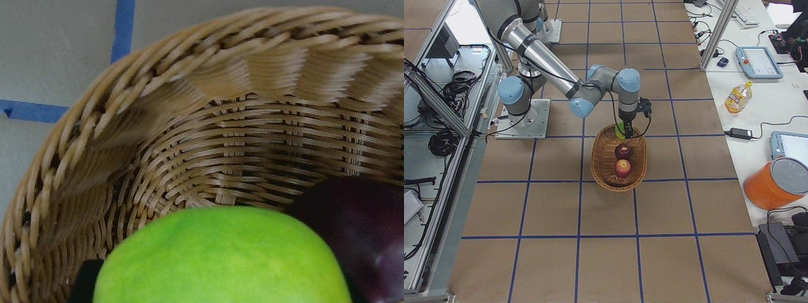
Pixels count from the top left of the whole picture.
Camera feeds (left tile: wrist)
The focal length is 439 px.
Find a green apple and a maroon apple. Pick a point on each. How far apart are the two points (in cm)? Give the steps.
Green apple: at (224, 280), depth ≈ 12.5 cm
Maroon apple: at (385, 247), depth ≈ 17.2 cm
Offset across the image ≈ 6.9 cm
Depth offset = 17.2 - 12.5 = 4.7 cm
Distance = √(offset across the image² + depth offset²) = √(6.9² + 4.7²) = 8.3 cm
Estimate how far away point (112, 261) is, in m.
0.139
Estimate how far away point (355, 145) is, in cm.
23.8
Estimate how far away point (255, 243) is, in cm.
13.3
